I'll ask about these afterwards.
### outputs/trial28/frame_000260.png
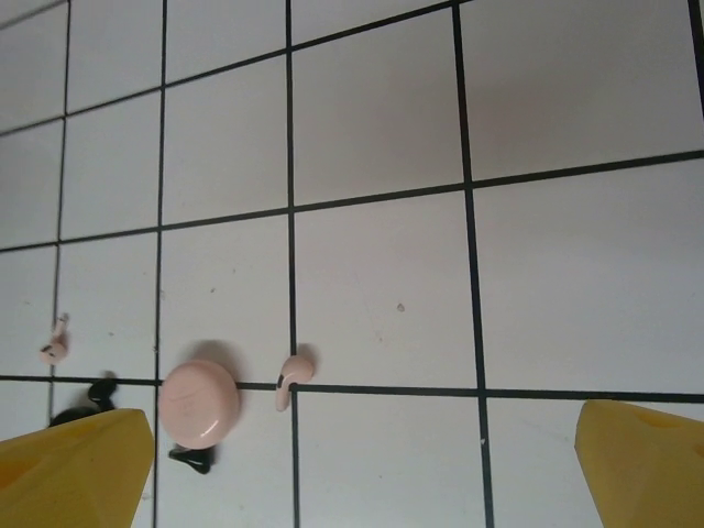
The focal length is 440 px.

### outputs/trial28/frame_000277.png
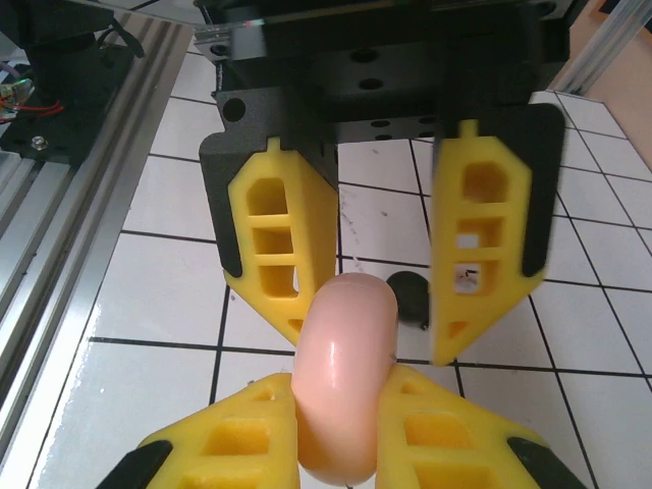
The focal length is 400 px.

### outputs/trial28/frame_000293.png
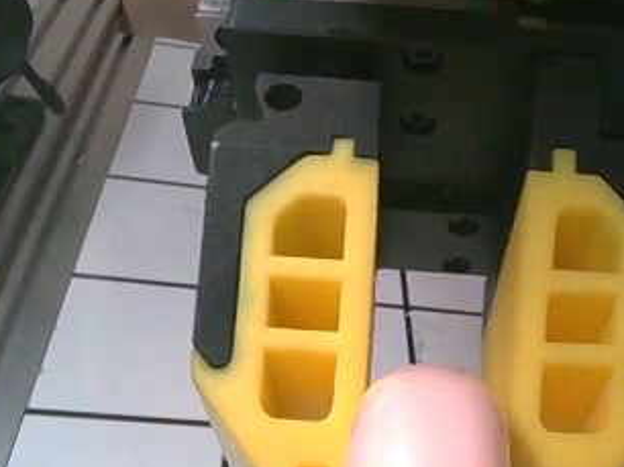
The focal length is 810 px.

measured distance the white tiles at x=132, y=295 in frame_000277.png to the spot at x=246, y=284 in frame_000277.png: 24.6 cm
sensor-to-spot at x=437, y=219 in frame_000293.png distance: 16.0 cm
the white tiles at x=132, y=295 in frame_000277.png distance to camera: 31.9 cm
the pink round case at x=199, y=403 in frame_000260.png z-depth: 23.8 cm
